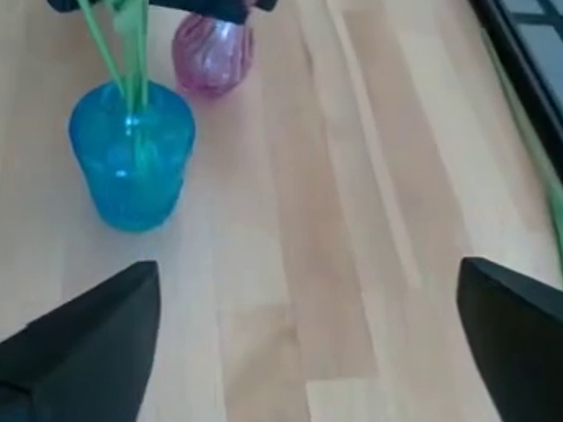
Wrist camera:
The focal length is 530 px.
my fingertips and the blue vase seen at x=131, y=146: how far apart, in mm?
197 millimetres.
